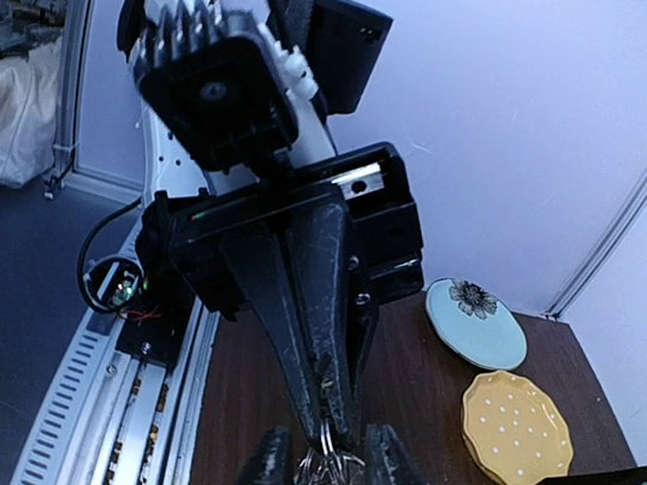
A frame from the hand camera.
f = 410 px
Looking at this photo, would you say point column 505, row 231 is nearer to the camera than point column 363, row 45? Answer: no
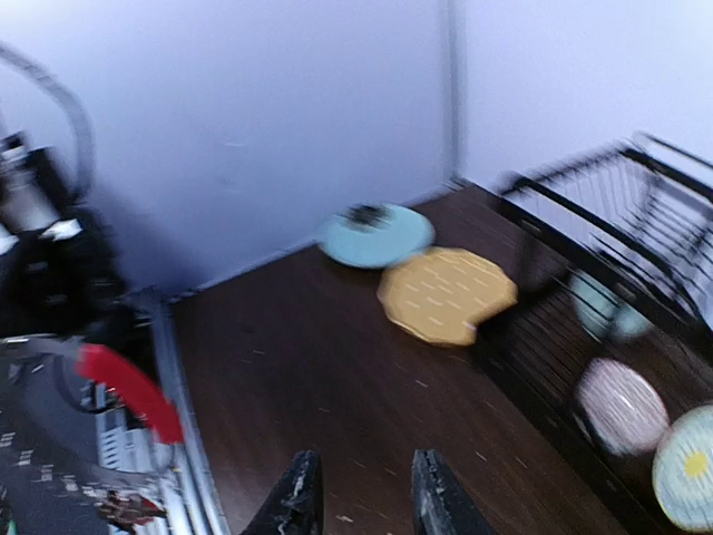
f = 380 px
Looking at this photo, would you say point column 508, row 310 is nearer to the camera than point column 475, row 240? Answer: yes
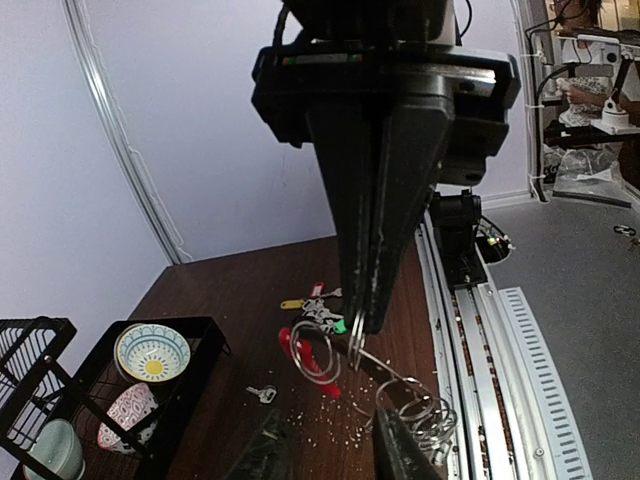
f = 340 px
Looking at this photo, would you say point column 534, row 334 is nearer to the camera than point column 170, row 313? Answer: yes
